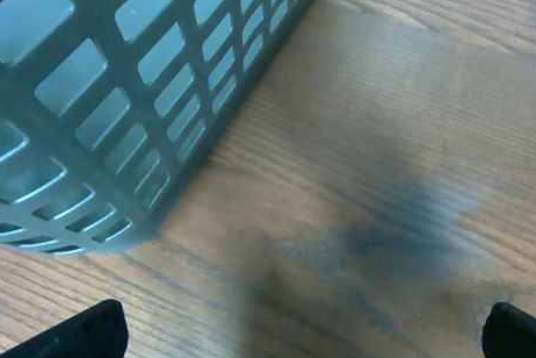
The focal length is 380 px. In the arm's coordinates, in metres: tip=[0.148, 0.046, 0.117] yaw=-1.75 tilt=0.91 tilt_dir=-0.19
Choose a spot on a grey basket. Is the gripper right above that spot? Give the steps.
Grey basket: pixel (43, 192)
Where the gripper would land: (295, 350)
Offset right in the picture ≈ -0.087 m
Offset up in the picture ≈ 0.043 m
Picture right, in the arm's axes = (cos(yaw), sin(yaw)) = (cos(-1.75), sin(-1.75)) = (-0.178, -0.984)
Picture up, in the arm's axes = (-sin(yaw), cos(yaw)) = (0.984, -0.178)
Move = offset right × picture right + offset up × picture up = -0.087 × (-0.178, -0.984) + 0.043 × (0.984, -0.178) = (0.058, 0.078) m
Goal = tip + move = (0.148, 0.046) + (0.058, 0.078) = (0.206, 0.124) m
Distance to move = √(0.058² + 0.078²) = 0.097 m
Lined up (within 0.02 m)? 0.097 ≥ 0.02, so no
